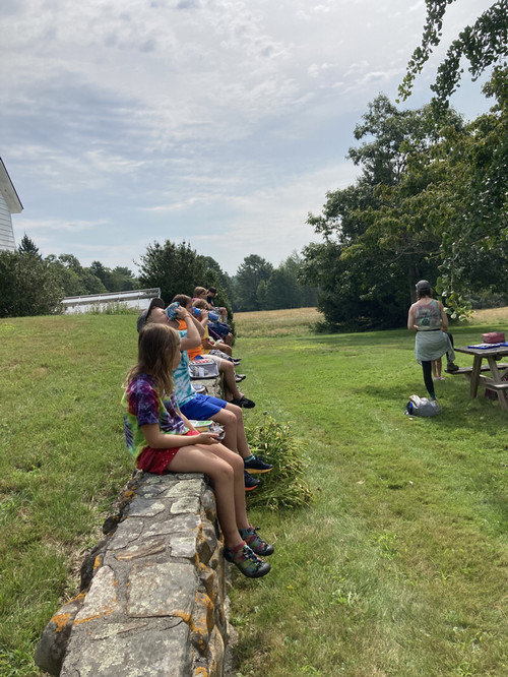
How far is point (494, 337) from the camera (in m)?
7.230
